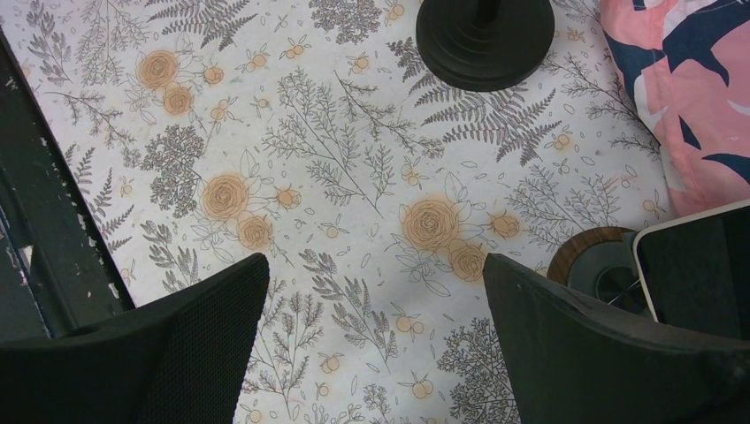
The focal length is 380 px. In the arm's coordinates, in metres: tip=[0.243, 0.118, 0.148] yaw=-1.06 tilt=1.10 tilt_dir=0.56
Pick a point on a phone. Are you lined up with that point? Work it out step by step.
Phone: at (691, 251)
Spot straight below the gripper: (399, 282)
Offset right in the picture ≈ 0.149 m
Offset up in the picture ≈ 0.008 m
Picture right, in the arm's axes = (cos(yaw), sin(yaw)) = (cos(-1.06), sin(-1.06)) = (0.489, -0.872)
Picture up, in the arm's axes = (-sin(yaw), cos(yaw)) = (0.872, 0.489)
Move = offset right × picture right + offset up × picture up = 0.149 × (0.489, -0.872) + 0.008 × (0.872, 0.489) = (0.080, -0.126) m
Goal = tip + move = (0.243, 0.118) + (0.080, -0.126) = (0.323, -0.008) m
Distance to move = √(0.080² + (-0.126)²) = 0.149 m
Lined up (within 0.02 m)? 0.149 ≥ 0.02, so no
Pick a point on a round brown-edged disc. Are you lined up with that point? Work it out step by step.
Round brown-edged disc: at (594, 236)
Spot straight below the gripper: (399, 282)
Offset right in the picture ≈ 0.143 m
Offset up in the picture ≈ 0.031 m
Picture right, in the arm's axes = (cos(yaw), sin(yaw)) = (cos(-1.06), sin(-1.06)) = (0.489, -0.872)
Picture up, in the arm's axes = (-sin(yaw), cos(yaw)) = (0.872, 0.489)
Move = offset right × picture right + offset up × picture up = 0.143 × (0.489, -0.872) + 0.031 × (0.872, 0.489) = (0.097, -0.110) m
Goal = tip + move = (0.243, 0.118) + (0.097, -0.110) = (0.340, 0.008) m
Distance to move = √(0.097² + (-0.110)²) = 0.147 m
Lined up (within 0.02 m)? 0.147 ≥ 0.02, so no
